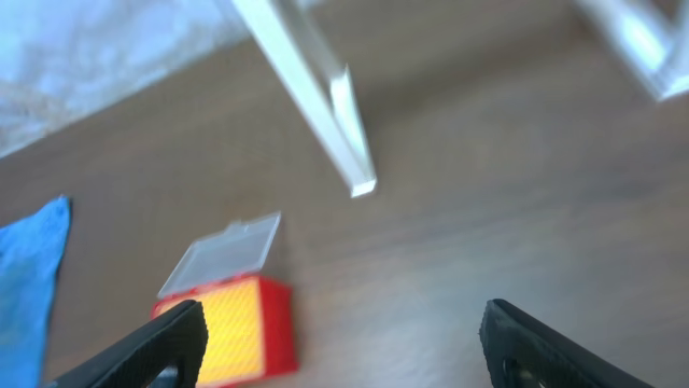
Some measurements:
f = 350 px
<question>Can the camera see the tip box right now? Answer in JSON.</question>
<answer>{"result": true}</answer>
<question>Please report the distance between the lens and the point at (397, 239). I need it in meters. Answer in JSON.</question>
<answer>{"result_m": 0.338}</answer>
